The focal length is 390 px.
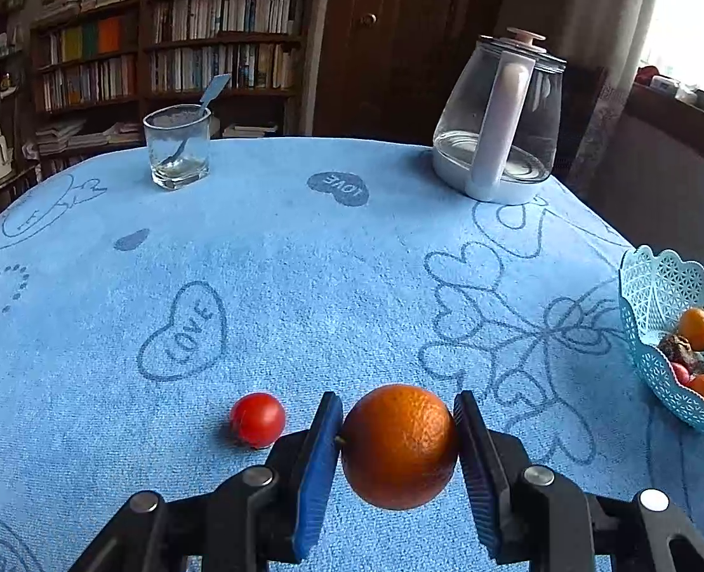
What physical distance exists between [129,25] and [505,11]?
1.787m

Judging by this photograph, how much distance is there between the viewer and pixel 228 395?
206 millimetres

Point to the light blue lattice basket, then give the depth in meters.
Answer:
(656, 290), 0.290 meters

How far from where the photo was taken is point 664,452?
0.598 feet

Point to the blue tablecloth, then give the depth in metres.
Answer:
[275, 277], 0.284 metres

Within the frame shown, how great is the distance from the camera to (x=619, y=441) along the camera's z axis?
0.629 feet

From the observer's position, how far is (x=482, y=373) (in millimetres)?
233

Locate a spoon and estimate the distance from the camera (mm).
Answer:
[178,147], 367 mm

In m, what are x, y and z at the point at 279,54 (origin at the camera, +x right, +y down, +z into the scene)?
(-0.358, -1.057, 1.546)

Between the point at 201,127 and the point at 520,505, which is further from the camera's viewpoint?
the point at 201,127

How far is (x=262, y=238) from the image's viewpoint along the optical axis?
32.1 centimetres

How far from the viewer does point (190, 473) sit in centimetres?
16.7

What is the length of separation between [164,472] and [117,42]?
2.166 m

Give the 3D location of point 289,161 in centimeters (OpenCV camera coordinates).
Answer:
(-7.7, -14.9, 44.9)

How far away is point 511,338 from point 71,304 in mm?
325

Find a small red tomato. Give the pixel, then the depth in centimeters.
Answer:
[258, 420], 17.5 centimeters

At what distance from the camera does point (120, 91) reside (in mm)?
1607

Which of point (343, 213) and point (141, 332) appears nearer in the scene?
point (141, 332)

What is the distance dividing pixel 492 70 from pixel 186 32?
1.745 meters

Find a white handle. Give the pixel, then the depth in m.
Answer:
[498, 125], 0.329 m

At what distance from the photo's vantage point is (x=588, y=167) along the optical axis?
1041 mm

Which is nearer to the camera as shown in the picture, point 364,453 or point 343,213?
point 364,453
